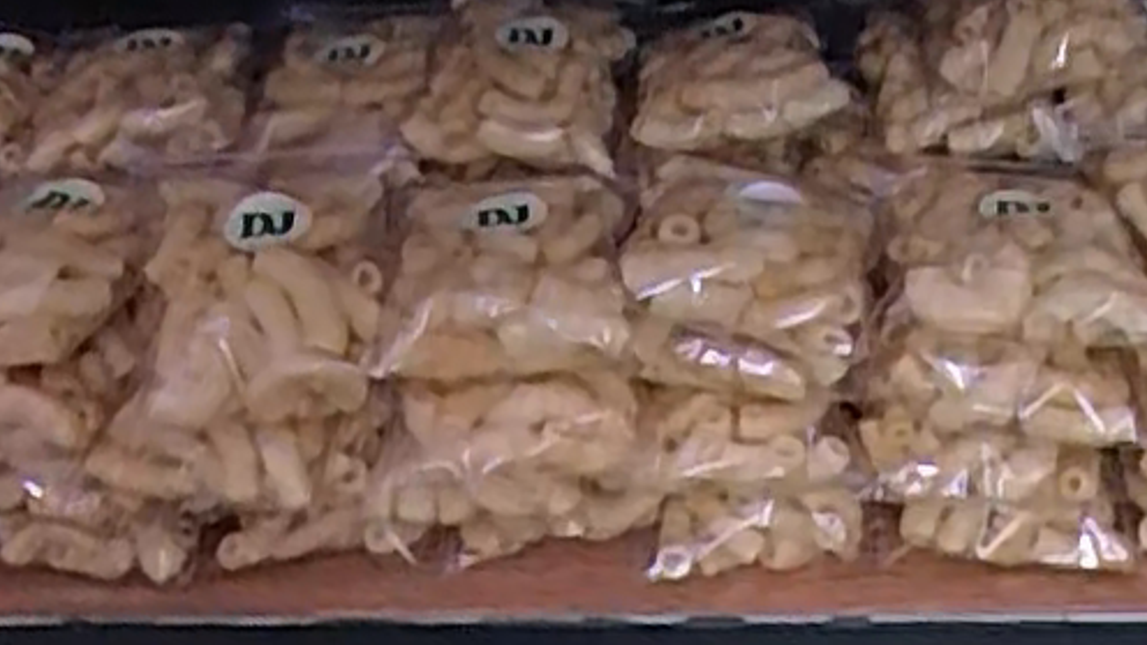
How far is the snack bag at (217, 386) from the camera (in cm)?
52.1
